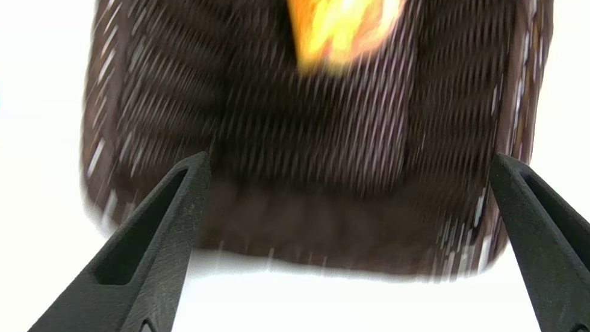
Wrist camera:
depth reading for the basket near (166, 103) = 21.7 cm
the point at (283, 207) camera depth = 22.8 cm
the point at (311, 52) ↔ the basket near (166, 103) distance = 9.5 cm
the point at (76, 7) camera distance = 28.5 cm
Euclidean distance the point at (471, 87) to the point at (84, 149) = 19.5 cm
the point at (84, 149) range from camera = 17.8 cm
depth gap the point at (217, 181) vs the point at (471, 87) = 4.4 cm
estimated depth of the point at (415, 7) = 28.5 cm
